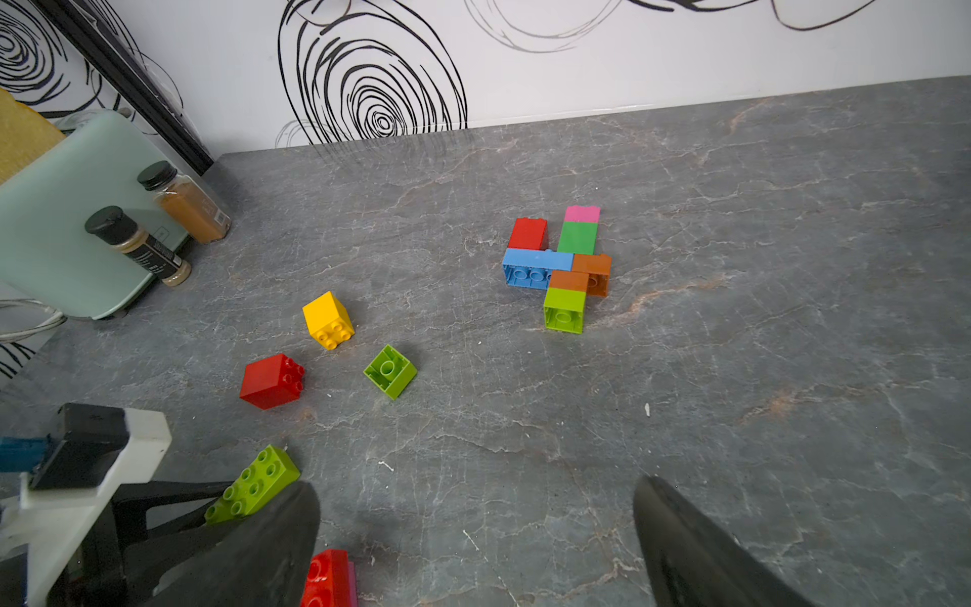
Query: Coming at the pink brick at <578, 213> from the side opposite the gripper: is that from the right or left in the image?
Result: right
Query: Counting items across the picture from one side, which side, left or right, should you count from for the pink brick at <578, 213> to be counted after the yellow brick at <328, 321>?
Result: left
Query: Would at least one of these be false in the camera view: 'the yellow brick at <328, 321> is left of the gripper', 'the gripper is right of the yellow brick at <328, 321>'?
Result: no
